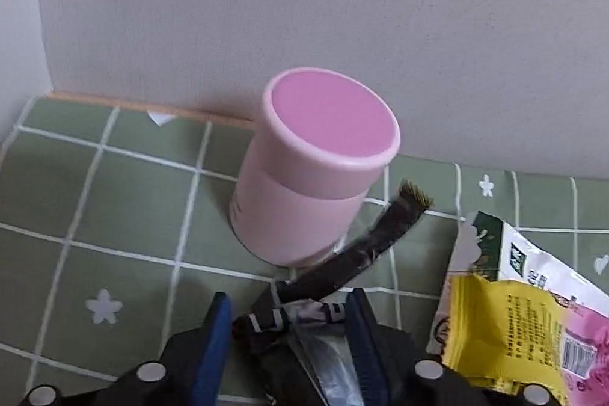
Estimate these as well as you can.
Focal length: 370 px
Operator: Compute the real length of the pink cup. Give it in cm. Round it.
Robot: I make the pink cup about 8 centimetres.
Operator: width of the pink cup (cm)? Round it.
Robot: Best guess: 4 centimetres.
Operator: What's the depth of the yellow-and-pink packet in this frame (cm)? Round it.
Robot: The depth is 11 centimetres.
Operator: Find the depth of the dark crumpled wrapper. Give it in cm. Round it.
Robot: Roughly 11 centimetres.
